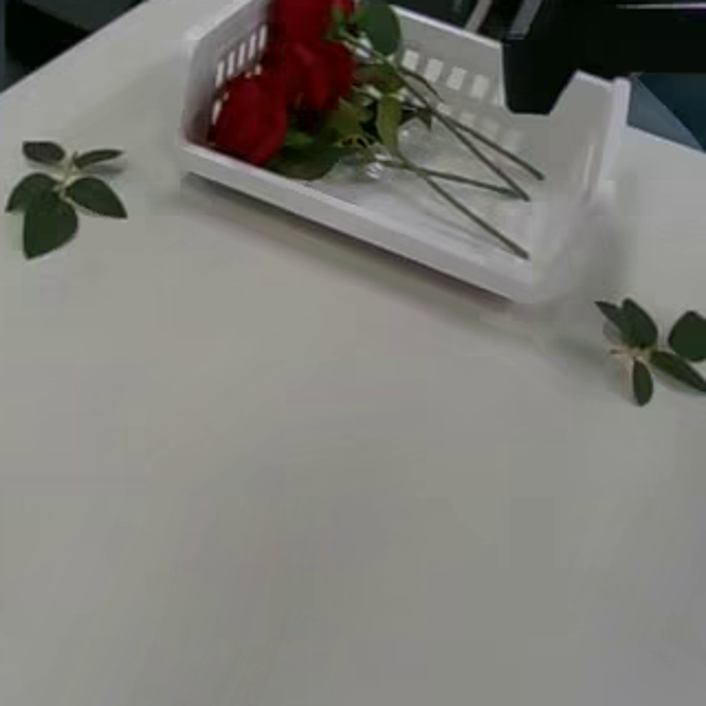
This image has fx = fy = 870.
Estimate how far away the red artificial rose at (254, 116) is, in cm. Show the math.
Real size: about 6.1 cm
Opposite edges: (223, 105), (287, 128)
Size in pixels = sqrt((287 - 223)^2 + (128 - 105)^2) = 68 px
Depth = focal length * real size / size in pixels = 870 * 6.1 / 68 = 78.0 cm
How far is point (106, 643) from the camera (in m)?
0.449
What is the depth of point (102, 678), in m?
0.436
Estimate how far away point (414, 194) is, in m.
0.812
